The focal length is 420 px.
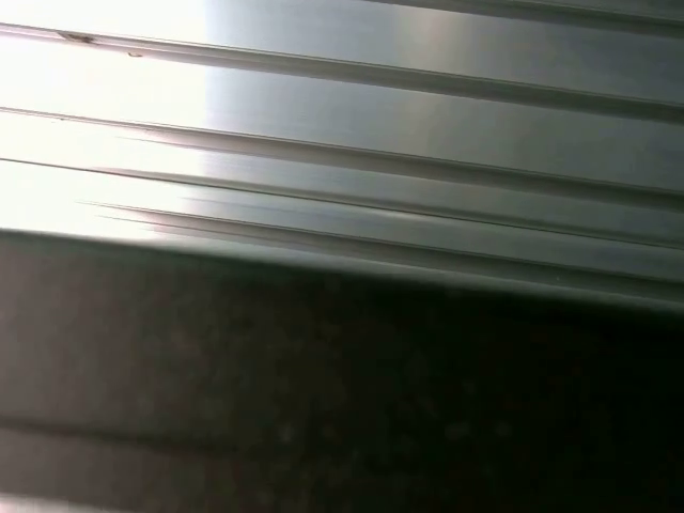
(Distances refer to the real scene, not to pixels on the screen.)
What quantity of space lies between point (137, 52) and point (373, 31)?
0.112 m

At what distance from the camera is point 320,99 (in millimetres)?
197

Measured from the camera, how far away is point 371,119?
197 mm

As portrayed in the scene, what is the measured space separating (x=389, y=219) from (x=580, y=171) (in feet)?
0.298

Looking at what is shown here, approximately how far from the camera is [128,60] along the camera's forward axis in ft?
0.656

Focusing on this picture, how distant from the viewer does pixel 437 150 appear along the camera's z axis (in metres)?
0.196

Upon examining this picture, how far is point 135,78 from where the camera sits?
200 millimetres

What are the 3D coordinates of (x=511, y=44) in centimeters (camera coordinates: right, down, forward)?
(7.8, -10.0, 19.2)

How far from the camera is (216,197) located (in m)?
0.204

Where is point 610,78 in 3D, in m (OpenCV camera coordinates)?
(0.122, -0.084, 0.190)

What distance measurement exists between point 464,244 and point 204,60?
150 mm

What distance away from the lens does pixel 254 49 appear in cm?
19.6

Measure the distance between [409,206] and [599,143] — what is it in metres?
0.091

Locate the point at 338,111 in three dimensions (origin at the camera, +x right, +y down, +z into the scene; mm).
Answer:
(-2, -71, 197)

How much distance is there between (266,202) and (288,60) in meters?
0.067

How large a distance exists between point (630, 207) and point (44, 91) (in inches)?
11.26

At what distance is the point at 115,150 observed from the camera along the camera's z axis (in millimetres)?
206

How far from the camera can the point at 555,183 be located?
19.8 cm
